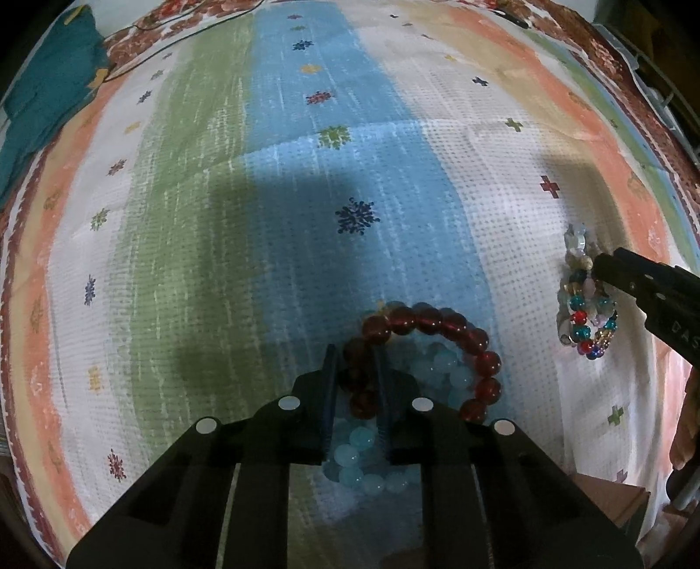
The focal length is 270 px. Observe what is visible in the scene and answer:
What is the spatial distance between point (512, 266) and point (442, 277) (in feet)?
0.149

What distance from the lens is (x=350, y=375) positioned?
116 mm

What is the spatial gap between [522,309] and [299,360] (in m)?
0.120

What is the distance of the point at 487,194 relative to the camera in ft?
0.468

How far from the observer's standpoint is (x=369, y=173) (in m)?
0.146

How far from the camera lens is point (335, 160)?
14.8 centimetres

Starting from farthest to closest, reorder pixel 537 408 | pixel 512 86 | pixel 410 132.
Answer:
pixel 512 86, pixel 410 132, pixel 537 408

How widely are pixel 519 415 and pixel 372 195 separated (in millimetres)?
147

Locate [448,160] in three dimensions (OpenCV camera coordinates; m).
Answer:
(0.059, -0.081, 0.148)

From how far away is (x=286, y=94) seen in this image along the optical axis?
167mm

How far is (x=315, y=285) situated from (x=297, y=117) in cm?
12.4

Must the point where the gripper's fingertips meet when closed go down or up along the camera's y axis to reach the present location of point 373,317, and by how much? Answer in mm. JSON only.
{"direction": "up", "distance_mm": 21}

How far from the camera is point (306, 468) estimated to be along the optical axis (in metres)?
0.104

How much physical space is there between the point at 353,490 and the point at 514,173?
0.211m

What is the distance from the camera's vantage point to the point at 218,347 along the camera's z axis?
119 mm

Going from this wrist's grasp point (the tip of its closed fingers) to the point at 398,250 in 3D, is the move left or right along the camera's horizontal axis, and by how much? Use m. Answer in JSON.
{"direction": "right", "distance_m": 0.023}

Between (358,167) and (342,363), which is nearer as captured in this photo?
(342,363)

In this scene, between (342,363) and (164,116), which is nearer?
(342,363)

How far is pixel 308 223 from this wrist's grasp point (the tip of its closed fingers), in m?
0.074

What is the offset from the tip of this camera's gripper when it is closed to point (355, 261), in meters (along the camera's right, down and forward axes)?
(0.001, -0.048, 0.003)

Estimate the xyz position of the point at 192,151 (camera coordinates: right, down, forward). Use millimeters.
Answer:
(-118, -100, 151)

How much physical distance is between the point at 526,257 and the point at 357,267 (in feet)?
0.327

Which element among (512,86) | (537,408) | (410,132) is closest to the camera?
(537,408)

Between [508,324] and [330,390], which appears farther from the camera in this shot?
[508,324]

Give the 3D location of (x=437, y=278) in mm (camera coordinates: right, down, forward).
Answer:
(42, -6, 132)

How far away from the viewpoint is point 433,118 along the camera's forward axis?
15.8cm

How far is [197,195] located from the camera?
0.141m
